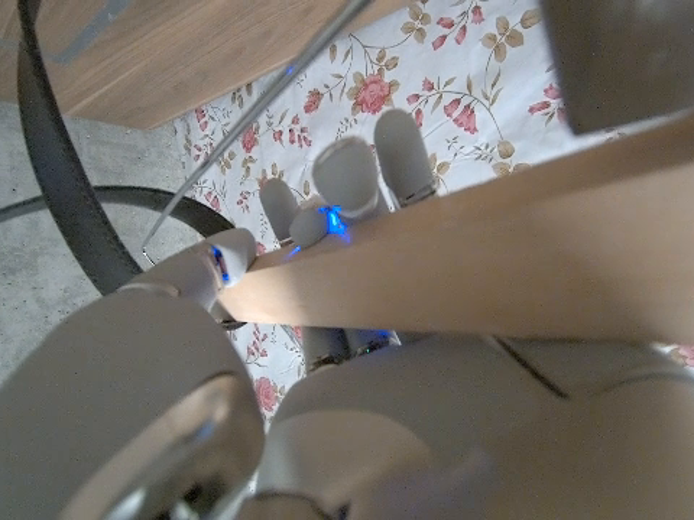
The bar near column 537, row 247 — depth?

~5.8cm

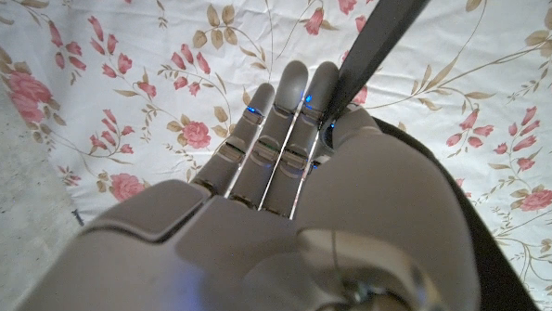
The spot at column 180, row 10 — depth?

~26.4cm

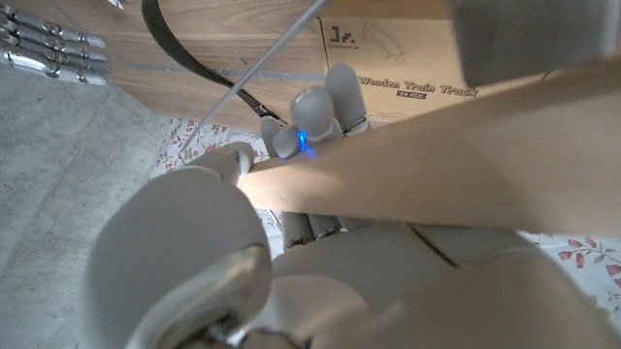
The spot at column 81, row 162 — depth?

~71.5cm

